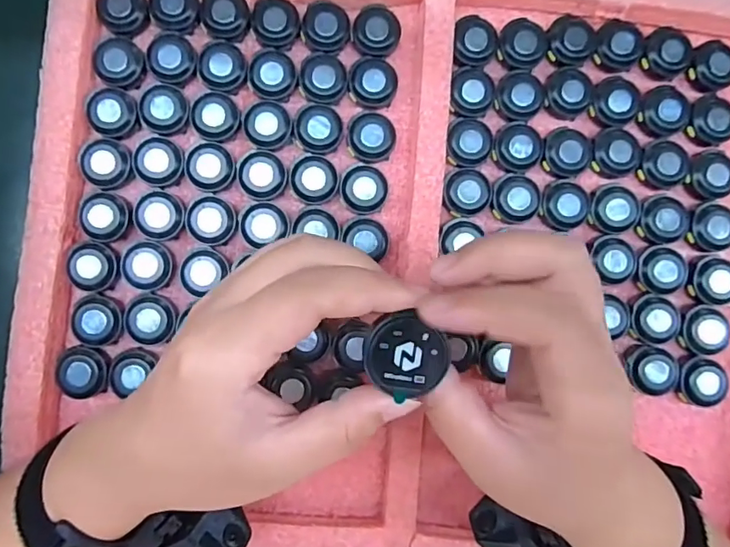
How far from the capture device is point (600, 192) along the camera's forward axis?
319mm

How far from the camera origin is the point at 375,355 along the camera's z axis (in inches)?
6.87

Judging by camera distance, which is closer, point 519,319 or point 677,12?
point 519,319

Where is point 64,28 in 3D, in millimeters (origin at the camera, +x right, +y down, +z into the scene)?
(-176, -144, 284)

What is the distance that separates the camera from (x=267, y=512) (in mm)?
308

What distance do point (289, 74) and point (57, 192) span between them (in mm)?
152

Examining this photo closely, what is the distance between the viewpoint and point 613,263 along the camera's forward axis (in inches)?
12.52

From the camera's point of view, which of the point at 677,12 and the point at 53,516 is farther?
the point at 677,12

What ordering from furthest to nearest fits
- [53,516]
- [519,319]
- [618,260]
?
[618,260] > [53,516] > [519,319]

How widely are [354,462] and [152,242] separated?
181 mm

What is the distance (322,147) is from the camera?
303 millimetres

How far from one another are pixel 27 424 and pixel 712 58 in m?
0.465

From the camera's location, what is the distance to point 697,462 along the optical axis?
0.328 m

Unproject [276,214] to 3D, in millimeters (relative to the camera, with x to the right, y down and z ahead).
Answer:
(-53, -36, 300)

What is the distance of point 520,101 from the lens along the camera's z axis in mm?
310

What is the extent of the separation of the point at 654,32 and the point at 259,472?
1.120ft

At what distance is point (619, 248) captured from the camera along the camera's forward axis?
1.034ft

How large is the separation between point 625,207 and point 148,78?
301 mm

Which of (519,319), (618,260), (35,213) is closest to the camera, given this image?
(519,319)

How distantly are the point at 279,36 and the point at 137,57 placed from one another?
0.085 m

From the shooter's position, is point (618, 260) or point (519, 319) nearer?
point (519, 319)

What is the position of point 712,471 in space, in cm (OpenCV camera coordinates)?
(21.5, 12.2, 33.0)

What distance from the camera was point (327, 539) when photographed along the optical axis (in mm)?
297
